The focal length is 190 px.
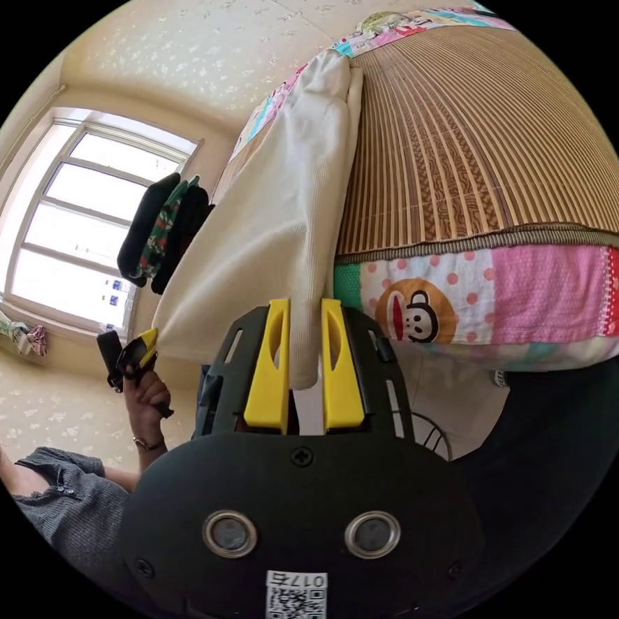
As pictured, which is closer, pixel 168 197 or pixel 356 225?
pixel 356 225

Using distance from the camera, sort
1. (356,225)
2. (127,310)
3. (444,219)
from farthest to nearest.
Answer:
1. (127,310)
2. (356,225)
3. (444,219)

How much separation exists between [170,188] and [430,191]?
618 millimetres

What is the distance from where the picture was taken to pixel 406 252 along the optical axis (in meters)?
0.158

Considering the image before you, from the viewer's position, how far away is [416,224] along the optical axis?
6.08 inches

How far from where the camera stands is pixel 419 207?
0.153 m

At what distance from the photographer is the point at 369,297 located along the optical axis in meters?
0.186

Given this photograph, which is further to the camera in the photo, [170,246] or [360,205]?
[170,246]

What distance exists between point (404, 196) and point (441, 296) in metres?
0.107

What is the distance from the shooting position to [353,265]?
7.76 inches

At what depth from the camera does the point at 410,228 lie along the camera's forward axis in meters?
0.158

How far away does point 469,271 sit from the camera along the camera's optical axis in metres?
0.120

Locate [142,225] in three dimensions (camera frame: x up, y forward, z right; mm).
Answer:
(232, 378, -459)

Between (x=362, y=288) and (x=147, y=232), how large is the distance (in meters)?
0.570

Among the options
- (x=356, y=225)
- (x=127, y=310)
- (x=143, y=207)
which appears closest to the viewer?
(x=356, y=225)

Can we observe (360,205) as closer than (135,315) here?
Yes

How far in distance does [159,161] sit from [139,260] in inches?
72.96

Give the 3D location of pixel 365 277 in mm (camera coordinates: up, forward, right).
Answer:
(32, 186, 56)

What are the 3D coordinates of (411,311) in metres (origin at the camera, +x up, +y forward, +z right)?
(-0.002, 0.161, 0.092)

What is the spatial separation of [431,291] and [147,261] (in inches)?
24.73

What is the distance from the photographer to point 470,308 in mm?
123

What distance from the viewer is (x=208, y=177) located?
1.361 metres

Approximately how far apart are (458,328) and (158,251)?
0.651m
